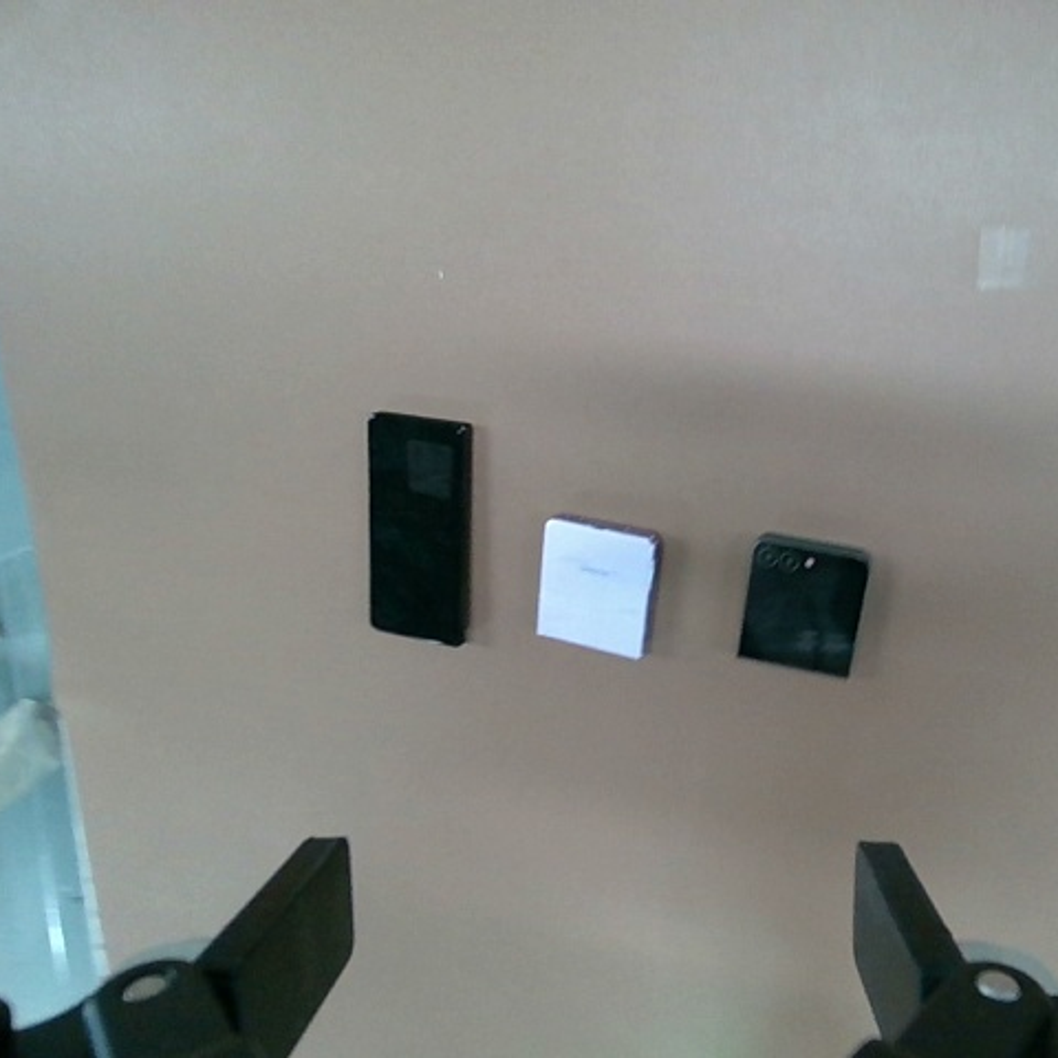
How far does the camera sit from the slab seen at (x=417, y=525)?
Roughly 58.4 cm.
how long is the slab seen at (x=417, y=525)
Roughly 16.0 cm.
